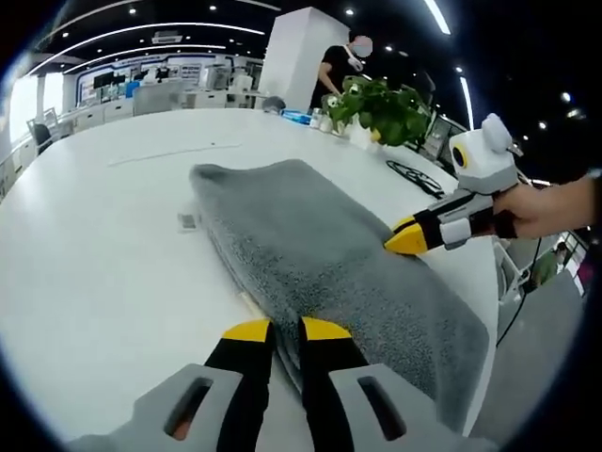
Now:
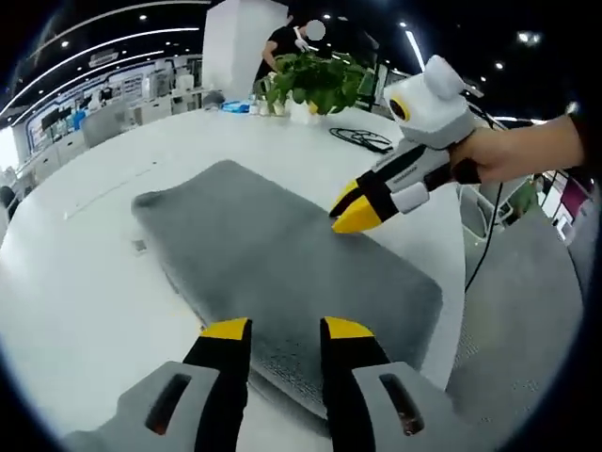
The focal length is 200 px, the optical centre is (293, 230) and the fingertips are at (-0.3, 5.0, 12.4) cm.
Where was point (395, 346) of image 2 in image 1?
[439, 383]
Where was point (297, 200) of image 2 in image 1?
[365, 212]
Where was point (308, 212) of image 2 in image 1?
[374, 224]
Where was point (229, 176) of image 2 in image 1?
[298, 174]
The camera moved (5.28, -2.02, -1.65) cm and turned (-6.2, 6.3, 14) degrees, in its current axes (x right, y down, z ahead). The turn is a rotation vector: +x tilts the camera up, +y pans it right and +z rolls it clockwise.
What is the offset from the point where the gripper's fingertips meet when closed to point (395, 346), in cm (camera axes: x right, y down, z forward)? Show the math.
In image 1: (439, 383)
Lens distortion: too large to triangulate
Estimated depth ≈ 12.6 cm
Right of the camera ≈ 8.3 cm
Down from the camera ≈ 9.4 cm
Offset = (right, down, depth) - fingertips = (8.3, 9.4, 12.6) - (-0.3, 5.0, 12.4) = (8.6, 4.4, 0.2) cm
Between the fingers? no
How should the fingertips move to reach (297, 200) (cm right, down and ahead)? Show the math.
In image 1: (365, 212)
Lens distortion: too large to triangulate
Estimated depth ≈ 25.1 cm
Right of the camera = (x - centre x) · depth / focal length = (297 - 293) · 25.1 / 200 = 0.5 cm
Down from the camera = (y - centre y) · depth / focal length = (200 - 230) · 25.1 / 200 = -3.8 cm
Offset = (right, down, depth) - fingertips = (0.5, -3.8, 25.1) - (-0.3, 5.0, 12.4) = (0.8, -8.8, 12.7) cm
Between the fingers? no
